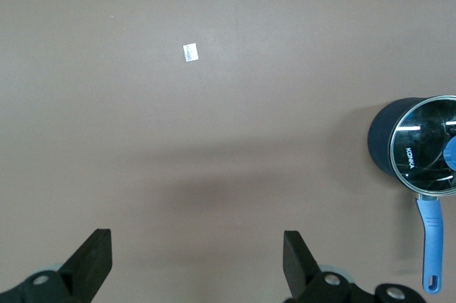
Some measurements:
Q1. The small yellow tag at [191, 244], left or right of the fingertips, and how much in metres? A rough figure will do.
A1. can't see any small yellow tag

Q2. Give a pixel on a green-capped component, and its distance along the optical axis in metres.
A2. no green-capped component in this image

